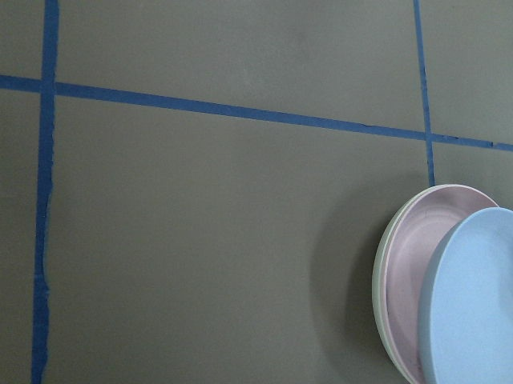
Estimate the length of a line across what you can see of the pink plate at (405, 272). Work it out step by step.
True size ≈ 19.1 cm
Opposite edges: (386, 351), (454, 185)
Size in pixels = √((454 - 386)² + (351 - 185)²) = 179 px
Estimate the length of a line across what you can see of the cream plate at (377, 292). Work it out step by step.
True size ≈ 19.2 cm
Opposite edges: (386, 350), (455, 184)
Size in pixels = √((455 - 386)² + (350 - 184)²) = 180 px
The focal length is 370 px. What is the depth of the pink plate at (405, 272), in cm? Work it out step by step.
Depth = focal length · true size / size in pixels = 370 · 19.1 / 179 = 39.5 cm
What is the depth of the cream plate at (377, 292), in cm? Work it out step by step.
Depth = focal length · true size / size in pixels = 370 · 19.2 / 180 = 39.5 cm
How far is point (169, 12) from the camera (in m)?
0.32
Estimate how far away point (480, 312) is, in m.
0.39
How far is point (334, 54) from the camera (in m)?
0.40
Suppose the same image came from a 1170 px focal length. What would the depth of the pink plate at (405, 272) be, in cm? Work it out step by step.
Depth = focal length · true size / size in pixels = 1170 · 19.1 / 179 = 124.8 cm
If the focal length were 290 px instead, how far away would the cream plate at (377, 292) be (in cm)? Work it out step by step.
Depth = focal length · true size / size in pixels = 290 · 19.2 / 180 = 30.9 cm
